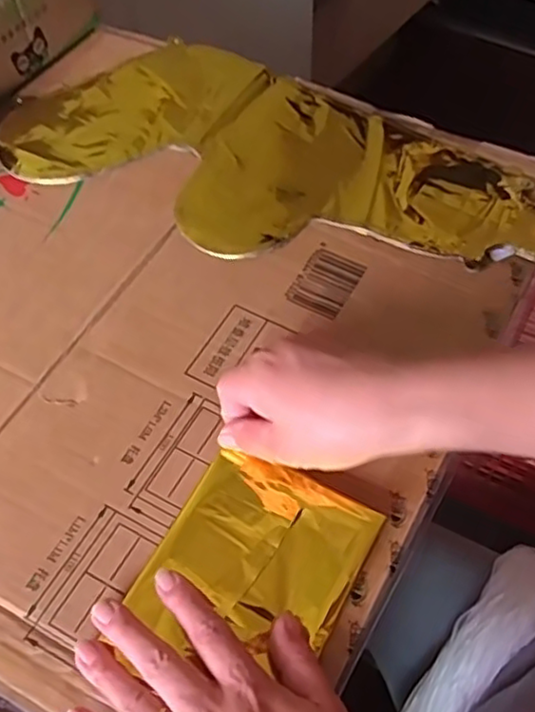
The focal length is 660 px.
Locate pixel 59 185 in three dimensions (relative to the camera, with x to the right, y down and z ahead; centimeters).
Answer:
(-16.4, -13.0, 54.5)

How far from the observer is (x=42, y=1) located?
0.603m

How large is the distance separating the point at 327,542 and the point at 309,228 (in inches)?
9.78

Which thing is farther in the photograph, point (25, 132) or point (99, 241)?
point (25, 132)

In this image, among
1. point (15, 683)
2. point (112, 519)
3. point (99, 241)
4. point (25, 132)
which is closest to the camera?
point (15, 683)

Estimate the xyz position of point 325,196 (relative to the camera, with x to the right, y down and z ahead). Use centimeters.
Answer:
(4.5, -11.7, 52.3)

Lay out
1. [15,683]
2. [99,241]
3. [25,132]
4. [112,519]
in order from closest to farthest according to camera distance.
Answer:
[15,683] → [112,519] → [99,241] → [25,132]

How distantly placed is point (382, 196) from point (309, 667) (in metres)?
0.350

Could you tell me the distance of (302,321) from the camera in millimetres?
462

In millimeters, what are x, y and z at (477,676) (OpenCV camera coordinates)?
(163, 250, 487)

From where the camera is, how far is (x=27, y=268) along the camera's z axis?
499mm

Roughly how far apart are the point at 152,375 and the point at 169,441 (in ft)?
0.166

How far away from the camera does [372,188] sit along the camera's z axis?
0.526 meters

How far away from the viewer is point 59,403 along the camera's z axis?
1.382 ft

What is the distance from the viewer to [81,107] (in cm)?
59.3

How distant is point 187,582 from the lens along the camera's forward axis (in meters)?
0.345

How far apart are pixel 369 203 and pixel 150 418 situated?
238 millimetres

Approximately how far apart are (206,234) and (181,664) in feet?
0.995

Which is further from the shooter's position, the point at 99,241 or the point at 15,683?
the point at 99,241

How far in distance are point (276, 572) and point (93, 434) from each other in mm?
143

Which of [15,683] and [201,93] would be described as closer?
[15,683]

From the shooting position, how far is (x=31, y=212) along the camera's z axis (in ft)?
1.746

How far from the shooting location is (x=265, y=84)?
1.991 ft
